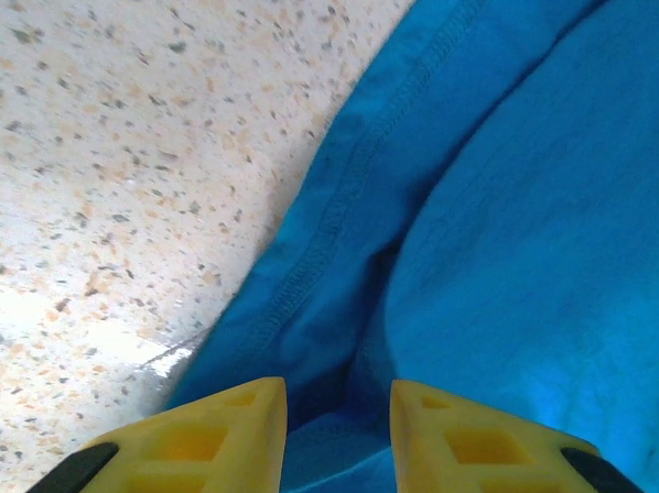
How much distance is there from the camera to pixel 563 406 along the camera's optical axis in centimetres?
22.0

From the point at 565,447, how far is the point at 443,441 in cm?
1.8

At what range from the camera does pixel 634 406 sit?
0.245 m

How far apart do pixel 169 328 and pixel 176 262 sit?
2.3cm

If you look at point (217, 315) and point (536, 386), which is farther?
point (536, 386)

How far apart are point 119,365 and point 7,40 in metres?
0.096

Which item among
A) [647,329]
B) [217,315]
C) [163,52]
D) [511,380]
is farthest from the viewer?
[647,329]

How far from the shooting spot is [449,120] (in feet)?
0.505

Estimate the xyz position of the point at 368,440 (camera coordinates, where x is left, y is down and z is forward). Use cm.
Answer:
(-1.5, 7.2, 15.9)

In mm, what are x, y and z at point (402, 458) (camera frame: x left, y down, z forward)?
(-13, 39, 79)

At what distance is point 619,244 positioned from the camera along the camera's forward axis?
0.666 feet

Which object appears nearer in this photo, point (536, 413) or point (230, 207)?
point (230, 207)

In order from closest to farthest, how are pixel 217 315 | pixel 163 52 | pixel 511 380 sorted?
1. pixel 163 52
2. pixel 217 315
3. pixel 511 380

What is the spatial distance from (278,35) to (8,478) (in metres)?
0.161

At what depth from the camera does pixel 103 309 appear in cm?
13.1

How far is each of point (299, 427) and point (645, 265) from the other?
0.187 m

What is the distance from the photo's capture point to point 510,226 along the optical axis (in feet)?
0.576

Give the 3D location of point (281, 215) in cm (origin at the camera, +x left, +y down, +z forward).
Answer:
(1.6, -1.0, 14.2)

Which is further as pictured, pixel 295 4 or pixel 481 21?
pixel 481 21

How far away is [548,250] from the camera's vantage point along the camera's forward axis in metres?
0.188

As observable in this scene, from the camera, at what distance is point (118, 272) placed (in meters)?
0.129

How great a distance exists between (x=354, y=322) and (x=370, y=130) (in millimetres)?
71

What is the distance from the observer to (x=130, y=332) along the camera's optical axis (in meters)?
0.136
